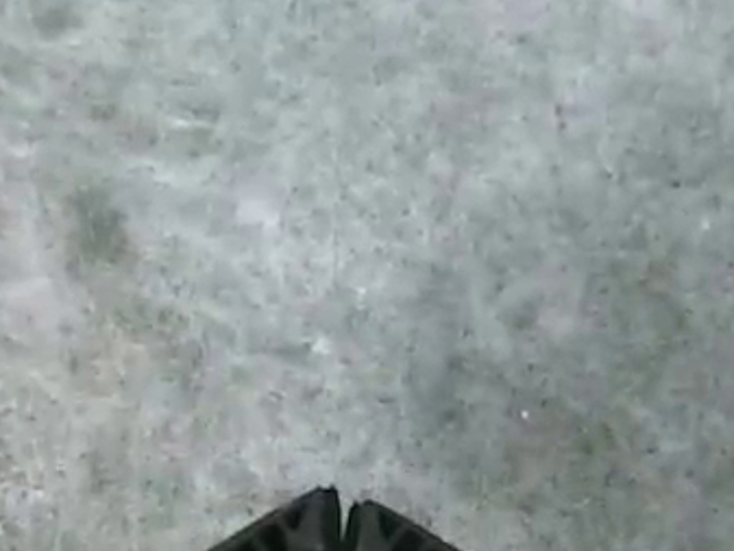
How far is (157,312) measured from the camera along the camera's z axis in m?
0.15

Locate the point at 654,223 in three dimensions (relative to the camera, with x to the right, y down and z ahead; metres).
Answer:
(0.042, -0.008, 0.145)

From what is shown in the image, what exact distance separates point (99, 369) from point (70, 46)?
0.05 meters

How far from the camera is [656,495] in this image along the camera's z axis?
146 mm

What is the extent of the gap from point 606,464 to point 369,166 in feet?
0.19

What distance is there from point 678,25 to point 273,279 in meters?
0.07

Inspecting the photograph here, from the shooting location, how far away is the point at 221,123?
0.473 ft

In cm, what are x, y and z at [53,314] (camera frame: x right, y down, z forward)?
(-4.6, 0.6, 14.6)

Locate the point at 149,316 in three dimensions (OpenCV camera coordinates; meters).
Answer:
(-0.032, 0.006, 0.146)

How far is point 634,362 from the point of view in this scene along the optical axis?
14.6cm

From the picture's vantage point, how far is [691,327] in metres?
0.14

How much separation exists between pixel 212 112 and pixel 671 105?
0.216 feet

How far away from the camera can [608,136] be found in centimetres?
14.4

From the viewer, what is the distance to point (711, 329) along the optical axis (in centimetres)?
14.5

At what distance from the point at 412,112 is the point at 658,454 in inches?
2.46

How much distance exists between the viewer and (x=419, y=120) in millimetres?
144

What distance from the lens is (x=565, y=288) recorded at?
0.477ft
